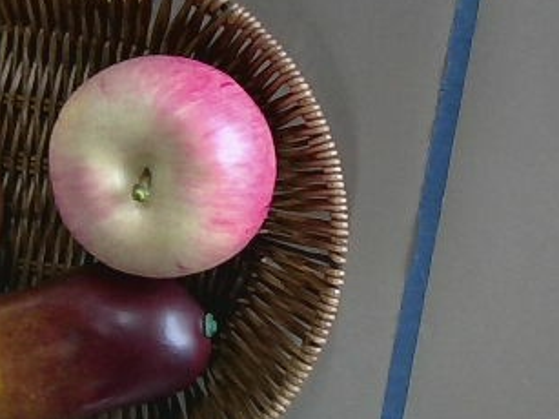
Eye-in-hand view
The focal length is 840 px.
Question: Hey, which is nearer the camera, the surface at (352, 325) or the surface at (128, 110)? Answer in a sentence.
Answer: Between the surface at (352, 325) and the surface at (128, 110), the one that comes first in depth is the surface at (128, 110).

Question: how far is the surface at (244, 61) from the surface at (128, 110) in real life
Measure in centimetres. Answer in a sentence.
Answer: In the real scene, the surface at (128, 110) and the surface at (244, 61) are separated by 6.3 centimeters, point to point.

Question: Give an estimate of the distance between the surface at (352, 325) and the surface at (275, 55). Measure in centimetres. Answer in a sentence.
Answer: The vector from the surface at (352, 325) to the surface at (275, 55) has a length of 12.8 centimeters.

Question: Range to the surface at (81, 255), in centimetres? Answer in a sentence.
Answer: Looking through the camera, the surface at (81, 255) is about 37.6 centimeters away.

